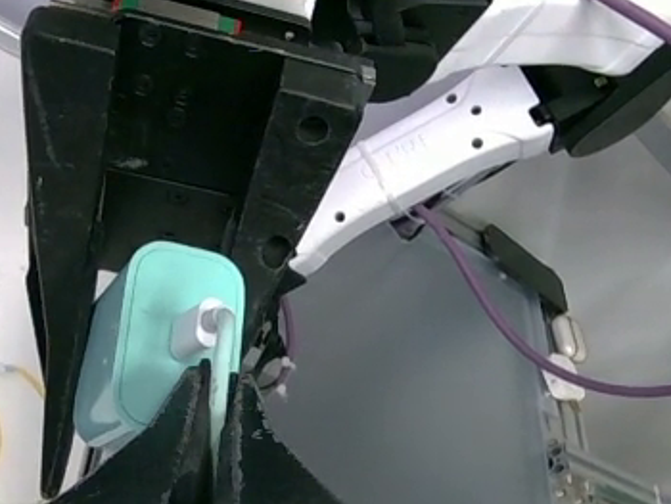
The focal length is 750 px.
- Between point x=213, y=215 and point x=570, y=221, how much farther out is the latter? Roughly is fine.
- approximately 867 mm
- For this image, determine the depth of point x=158, y=50. Roughly is fine.
- approximately 173 mm
- What's the camera depth reading for point x=403, y=221? Roughly is fine.
- approximately 903 mm
- Please verify whether the lens is less than 500 mm from point x=503, y=265.
- nope
- Quick one: depth of point x=666, y=91? Roughly is fine.
- approximately 472 mm
